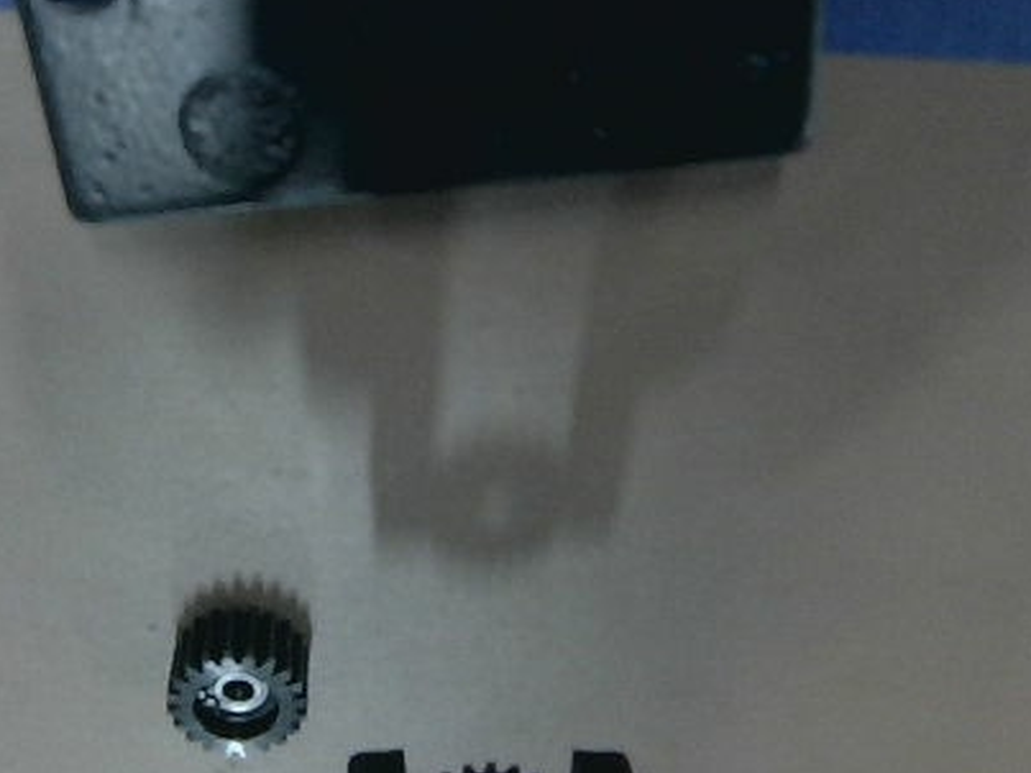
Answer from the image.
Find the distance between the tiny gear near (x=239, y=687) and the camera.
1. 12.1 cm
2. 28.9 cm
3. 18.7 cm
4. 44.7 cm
3
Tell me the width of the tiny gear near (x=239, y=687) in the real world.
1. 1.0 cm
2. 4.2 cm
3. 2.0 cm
3
